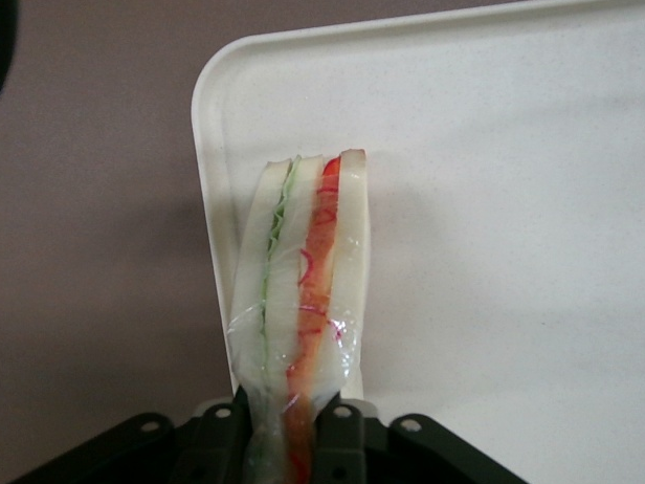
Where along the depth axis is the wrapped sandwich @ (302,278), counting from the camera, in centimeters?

About 13.5 centimeters from the camera.

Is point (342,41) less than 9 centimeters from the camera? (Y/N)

N

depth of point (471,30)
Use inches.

7.0 inches, roughly.

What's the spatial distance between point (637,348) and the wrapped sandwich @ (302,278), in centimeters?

~17.9 centimeters

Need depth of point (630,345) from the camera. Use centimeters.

I'd say 19.7 centimeters.

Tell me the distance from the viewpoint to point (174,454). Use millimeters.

The camera is 107 millimeters from point (174,454).

